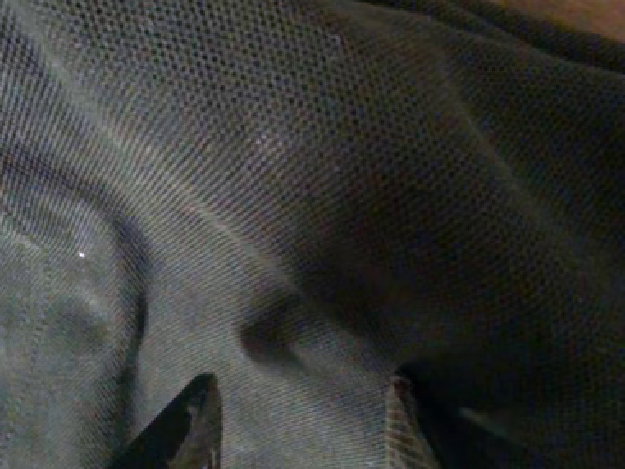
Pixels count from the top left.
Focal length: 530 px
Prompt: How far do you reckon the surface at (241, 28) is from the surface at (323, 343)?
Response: ~2.6 inches

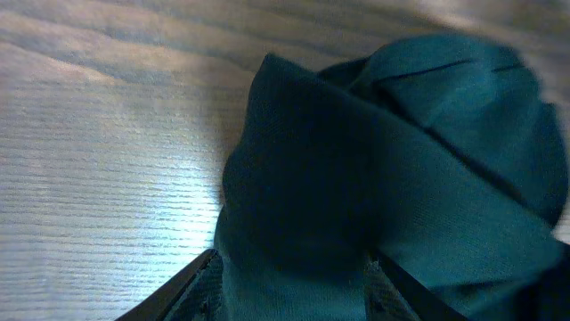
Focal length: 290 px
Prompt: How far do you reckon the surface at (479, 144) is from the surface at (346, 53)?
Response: ~3.2 inches

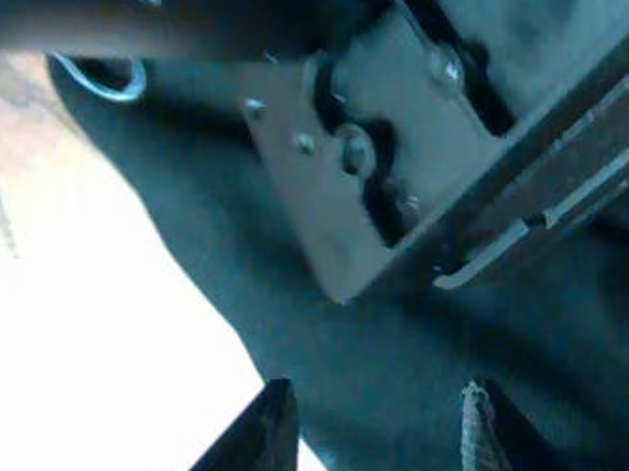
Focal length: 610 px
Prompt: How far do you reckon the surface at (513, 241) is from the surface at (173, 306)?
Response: ~7.0 inches

